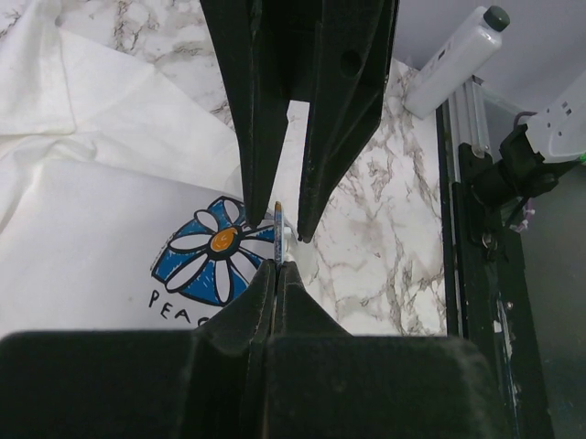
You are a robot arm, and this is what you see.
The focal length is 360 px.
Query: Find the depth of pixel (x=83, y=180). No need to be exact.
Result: around 36 cm
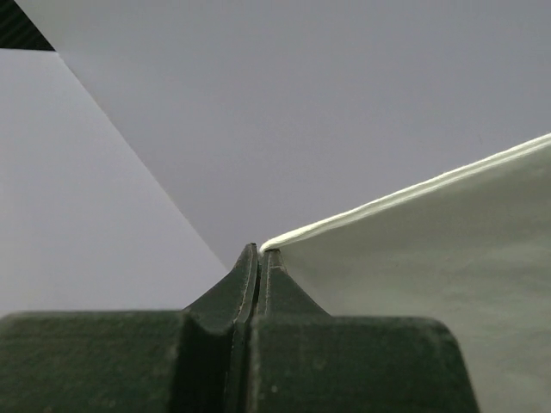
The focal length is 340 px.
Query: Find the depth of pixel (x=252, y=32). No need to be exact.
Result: around 62 cm
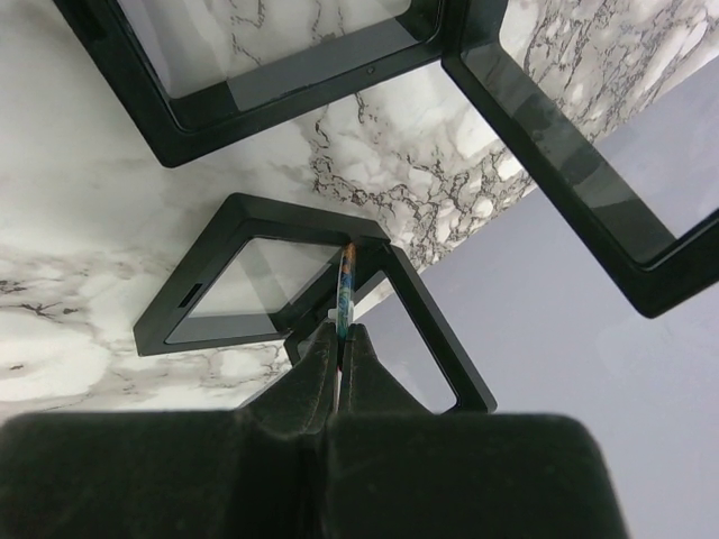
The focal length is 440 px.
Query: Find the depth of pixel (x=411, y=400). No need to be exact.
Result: around 8 cm
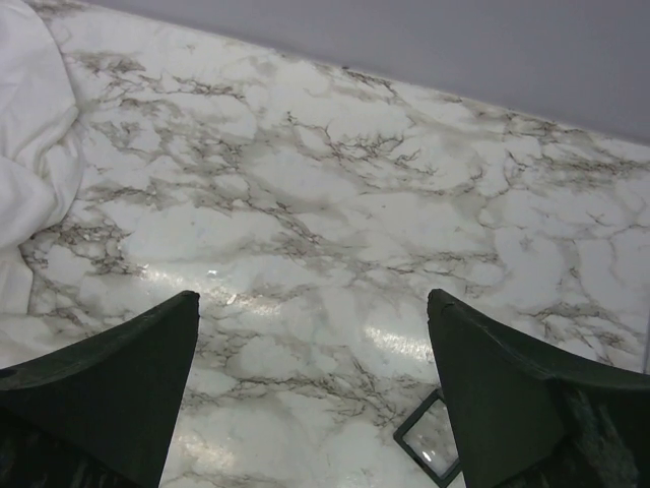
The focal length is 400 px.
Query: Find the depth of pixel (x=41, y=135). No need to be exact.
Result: around 47 cm
